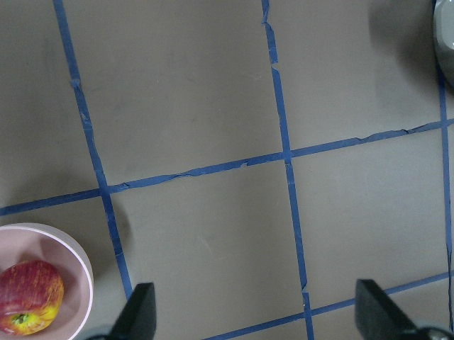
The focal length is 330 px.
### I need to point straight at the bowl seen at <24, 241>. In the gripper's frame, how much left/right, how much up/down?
It's 25.5 cm left and 4.7 cm down in the gripper's frame.

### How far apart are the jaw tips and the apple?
I estimate 29.7 cm.

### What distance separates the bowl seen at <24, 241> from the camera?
Around 38.7 cm.

